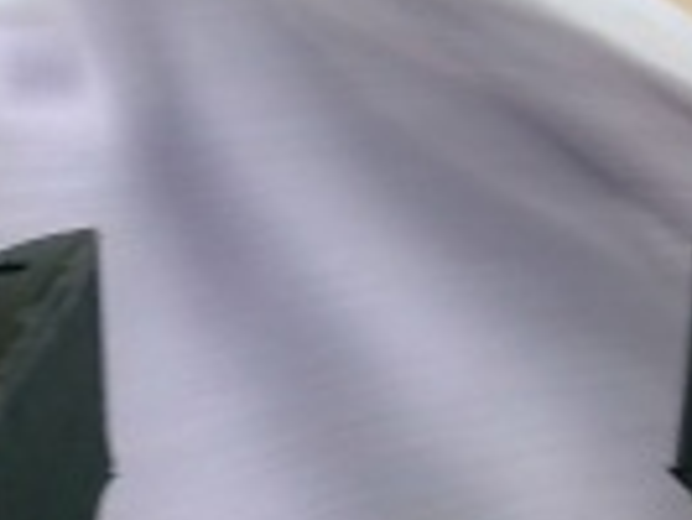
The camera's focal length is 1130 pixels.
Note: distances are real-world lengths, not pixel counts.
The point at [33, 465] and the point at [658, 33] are 30.4 centimeters apart.
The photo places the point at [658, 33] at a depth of 34.7 centimeters.
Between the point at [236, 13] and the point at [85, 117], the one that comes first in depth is the point at [85, 117].
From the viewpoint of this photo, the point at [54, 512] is 8.4 centimeters away.
